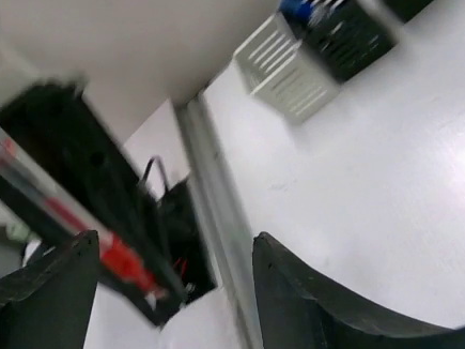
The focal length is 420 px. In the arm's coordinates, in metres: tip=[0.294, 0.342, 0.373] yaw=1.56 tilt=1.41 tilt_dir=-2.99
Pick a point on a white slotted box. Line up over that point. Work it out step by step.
White slotted box: pixel (280, 75)
Spot straight below the gripper: (461, 337)
Gap right in the picture ≈ -0.091 m
Gap up in the picture ≈ 0.290 m
Picture right, in the arm's axes = (cos(yaw), sin(yaw)) = (cos(1.56), sin(1.56)) = (0.011, 1.000)
Picture up, in the arm's axes = (-sin(yaw), cos(yaw)) = (-1.000, 0.011)
Move = gap right * picture right + gap up * picture up = -0.091 * (0.011, 1.000) + 0.290 * (-1.000, 0.011) = (-0.291, -0.088) m
New position = tip + move = (0.294, 0.342) + (-0.291, -0.088) = (0.003, 0.254) m
Length of the move = sqrt((-0.291)^2 + (-0.088)^2) = 0.304 m
Lined up to begin with (within 0.02 m)? 0.304 >= 0.02, so no
